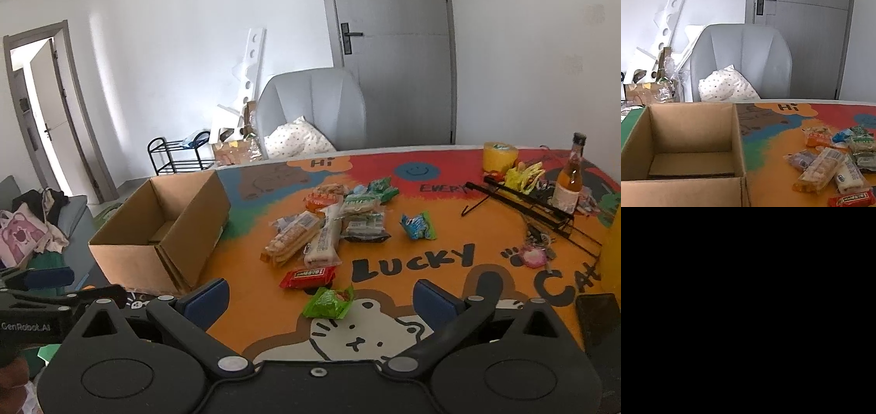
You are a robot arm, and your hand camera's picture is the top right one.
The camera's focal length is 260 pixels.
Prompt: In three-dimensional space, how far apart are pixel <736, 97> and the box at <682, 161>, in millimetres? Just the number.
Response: 764

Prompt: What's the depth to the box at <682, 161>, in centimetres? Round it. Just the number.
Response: 43

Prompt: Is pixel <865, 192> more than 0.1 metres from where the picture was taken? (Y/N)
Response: Y

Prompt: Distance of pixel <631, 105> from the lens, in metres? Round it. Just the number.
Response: 1.85

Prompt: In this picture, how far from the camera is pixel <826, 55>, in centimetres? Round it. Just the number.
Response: 214

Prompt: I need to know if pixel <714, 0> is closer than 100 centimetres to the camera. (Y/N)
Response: N

